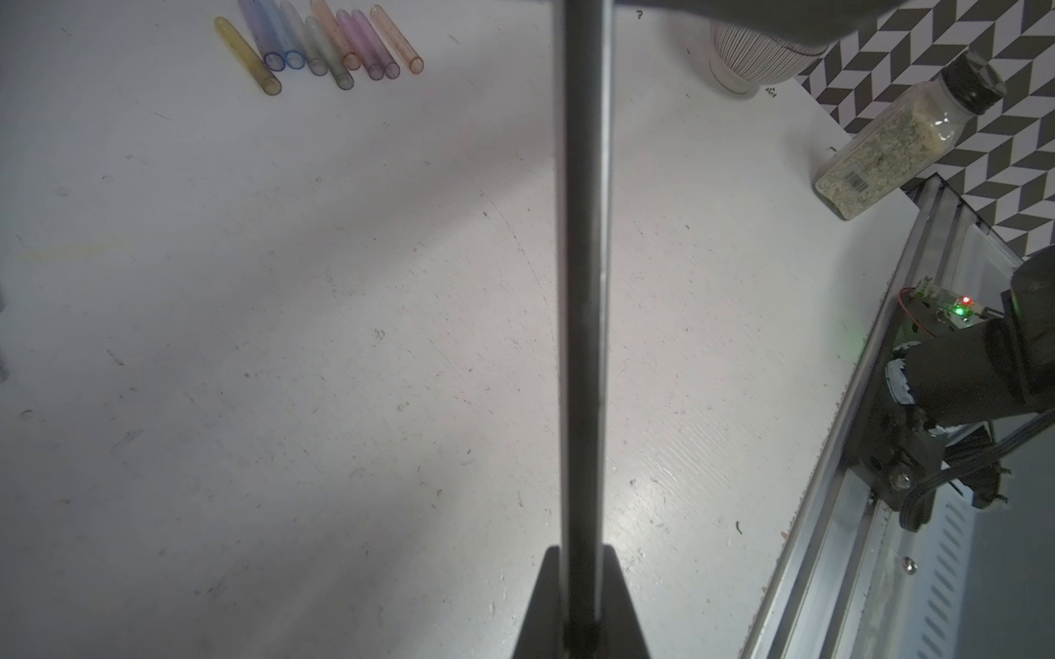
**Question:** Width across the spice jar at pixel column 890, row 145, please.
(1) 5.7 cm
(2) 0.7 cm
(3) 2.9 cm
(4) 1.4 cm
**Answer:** 1

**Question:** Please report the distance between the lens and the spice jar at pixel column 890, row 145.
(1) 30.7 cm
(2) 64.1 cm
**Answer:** 1

